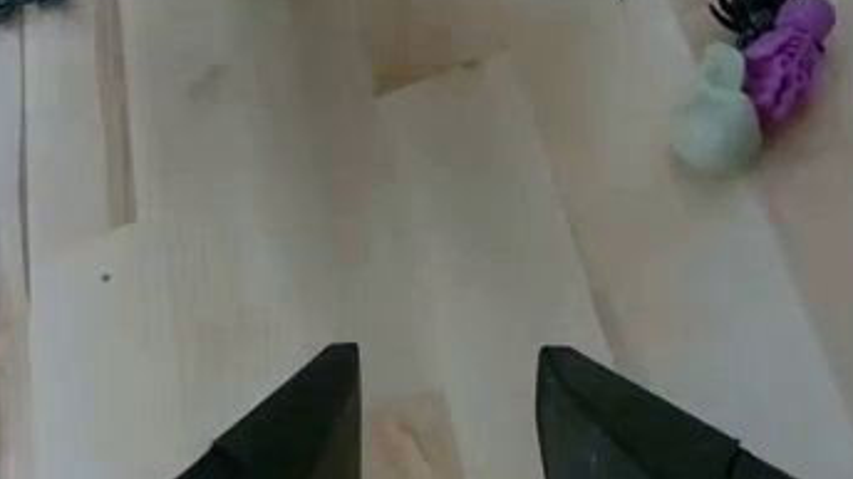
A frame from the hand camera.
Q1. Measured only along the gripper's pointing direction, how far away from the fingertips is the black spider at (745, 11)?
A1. Roughly 0.12 m

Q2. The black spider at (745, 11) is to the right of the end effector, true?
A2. Yep

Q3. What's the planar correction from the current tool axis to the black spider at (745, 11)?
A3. Right: 0.09 m; up: 0.04 m

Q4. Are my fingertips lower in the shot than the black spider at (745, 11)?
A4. Yep

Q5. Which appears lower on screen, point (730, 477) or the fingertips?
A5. Point (730, 477)

